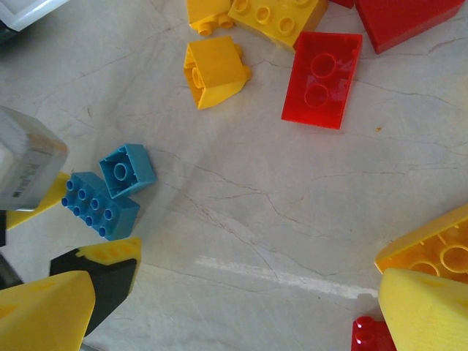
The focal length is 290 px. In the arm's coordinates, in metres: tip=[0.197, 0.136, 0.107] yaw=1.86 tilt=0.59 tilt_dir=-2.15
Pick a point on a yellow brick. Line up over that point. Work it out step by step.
Yellow brick: at (207, 14)
Where the gripper would land: (296, 228)
Offset right in the picture ≈ -0.052 m
Offset up in the picture ≈ 0.138 m
Picture right, in the arm's axes = (cos(yaw), sin(yaw)) = (cos(1.86), sin(1.86)) = (-0.285, 0.958)
Picture up, in the arm's axes = (-sin(yaw), cos(yaw)) = (-0.958, -0.285)
Move = offset right × picture right + offset up × picture up = -0.052 × (-0.285, 0.958) + 0.138 × (-0.958, -0.285) = (-0.117, -0.089) m
Target = tip + move = (0.197, 0.136) + (-0.117, -0.089) = (0.080, 0.047) m
Distance to move = √((-0.117)² + (-0.089)²) = 0.147 m
Lined up before the move (within 0.02 m)? 0.147 ≥ 0.02, so no
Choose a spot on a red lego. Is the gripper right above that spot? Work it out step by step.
Red lego: at (325, 60)
Where the gripper would land: (296, 228)
Offset right in the picture ≈ 0.021 m
Offset up in the picture ≈ 0.095 m
Picture right, in the arm's axes = (cos(yaw), sin(yaw)) = (cos(1.86), sin(1.86)) = (-0.285, 0.958)
Picture up, in the arm's axes = (-sin(yaw), cos(yaw)) = (-0.958, -0.285)
Move = offset right × picture right + offset up × picture up = 0.021 × (-0.285, 0.958) + 0.095 × (-0.958, -0.285) = (-0.097, -0.007) m
Target = tip + move = (0.197, 0.136) + (-0.097, -0.007) = (0.100, 0.129) m
Distance to move = √((-0.097)² + (-0.007)²) = 0.097 m
Lined up (within 0.02 m)? 0.097 ≥ 0.02, so no
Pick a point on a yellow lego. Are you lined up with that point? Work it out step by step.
Yellow lego: at (216, 74)
Where the gripper would land: (296, 228)
Offset right in the picture ≈ -0.042 m
Offset up in the picture ≈ 0.095 m
Picture right, in the arm's axes = (cos(yaw), sin(yaw)) = (cos(1.86), sin(1.86)) = (-0.285, 0.958)
Picture up, in the arm's axes = (-sin(yaw), cos(yaw)) = (-0.958, -0.285)
Move = offset right × picture right + offset up × picture up = -0.042 × (-0.285, 0.958) + 0.095 × (-0.958, -0.285) = (-0.079, -0.067) m
Target = tip + move = (0.197, 0.136) + (-0.079, -0.067) = (0.118, 0.069) m
Distance to move = √((-0.079)² + (-0.067)²) = 0.104 m
Lined up (within 0.02 m)? 0.104 ≥ 0.02, so no
